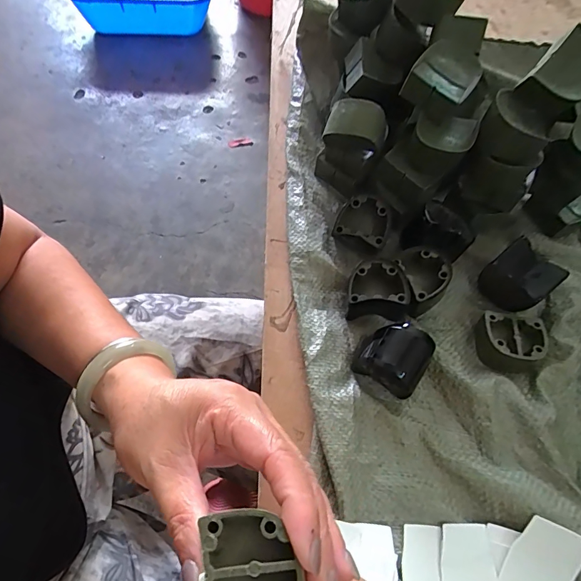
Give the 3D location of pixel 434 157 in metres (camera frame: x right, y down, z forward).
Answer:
(0.114, -0.105, 0.349)

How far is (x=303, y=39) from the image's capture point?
19.52 inches

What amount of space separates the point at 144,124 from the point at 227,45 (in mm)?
614

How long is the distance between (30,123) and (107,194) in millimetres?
484

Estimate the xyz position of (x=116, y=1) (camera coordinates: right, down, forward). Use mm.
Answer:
(-710, -1147, 1668)

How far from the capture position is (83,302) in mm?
287

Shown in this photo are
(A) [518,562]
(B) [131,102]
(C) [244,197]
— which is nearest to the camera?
(A) [518,562]

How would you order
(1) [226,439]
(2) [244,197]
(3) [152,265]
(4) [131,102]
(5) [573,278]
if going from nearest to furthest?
(1) [226,439], (5) [573,278], (3) [152,265], (2) [244,197], (4) [131,102]

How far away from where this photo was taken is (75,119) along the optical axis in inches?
58.30

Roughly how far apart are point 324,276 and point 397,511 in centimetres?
18.7

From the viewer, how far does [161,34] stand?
5.563 feet

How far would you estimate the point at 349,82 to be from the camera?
40.2cm

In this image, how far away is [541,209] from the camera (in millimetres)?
410

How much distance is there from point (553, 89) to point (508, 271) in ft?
0.420

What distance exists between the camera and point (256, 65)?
5.649ft

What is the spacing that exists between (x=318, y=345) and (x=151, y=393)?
14.2cm

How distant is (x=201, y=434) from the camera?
0.597ft

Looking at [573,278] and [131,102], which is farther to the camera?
[131,102]

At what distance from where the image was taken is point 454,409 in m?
0.300

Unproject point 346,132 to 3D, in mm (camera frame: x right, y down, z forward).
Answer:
(41, -121, 333)

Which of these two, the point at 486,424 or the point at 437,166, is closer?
the point at 486,424

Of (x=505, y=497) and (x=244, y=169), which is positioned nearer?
(x=505, y=497)

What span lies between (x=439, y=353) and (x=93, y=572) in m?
0.363
